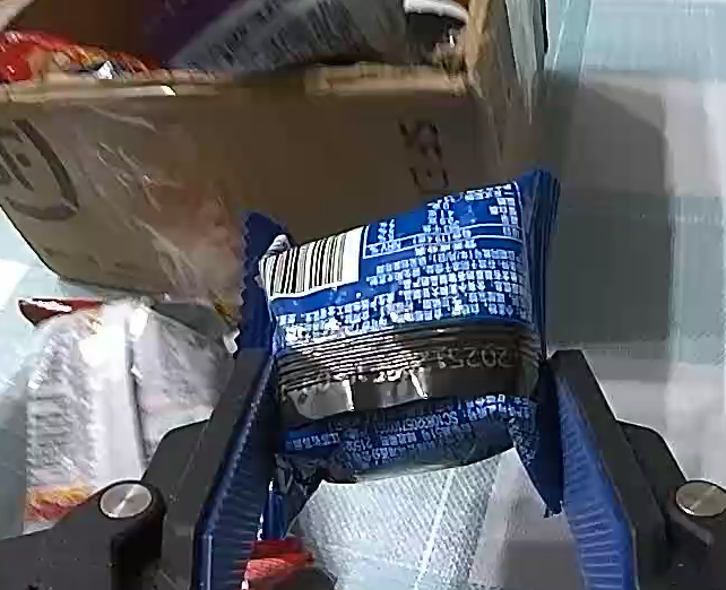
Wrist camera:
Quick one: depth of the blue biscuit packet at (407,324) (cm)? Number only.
10.7
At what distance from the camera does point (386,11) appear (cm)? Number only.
15.1
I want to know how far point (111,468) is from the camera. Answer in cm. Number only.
17.2
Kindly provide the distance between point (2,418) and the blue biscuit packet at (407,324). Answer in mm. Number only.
206
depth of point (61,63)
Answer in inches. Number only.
8.8
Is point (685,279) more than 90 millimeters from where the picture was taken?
yes
